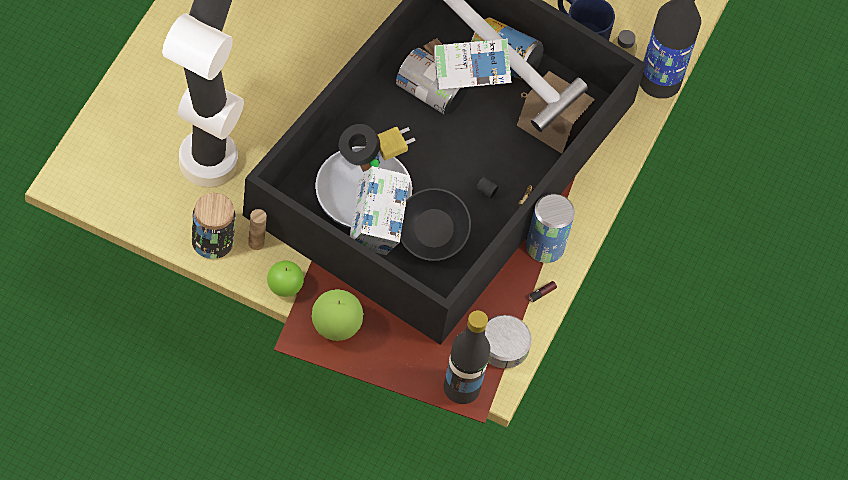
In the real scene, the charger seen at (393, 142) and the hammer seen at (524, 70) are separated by 25 centimetres, point to point.
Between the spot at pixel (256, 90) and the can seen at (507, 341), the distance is 64 centimetres.
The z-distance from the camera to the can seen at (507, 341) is 425 centimetres.
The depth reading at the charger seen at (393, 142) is 438 centimetres.
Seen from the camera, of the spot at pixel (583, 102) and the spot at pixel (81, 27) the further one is the spot at pixel (81, 27).
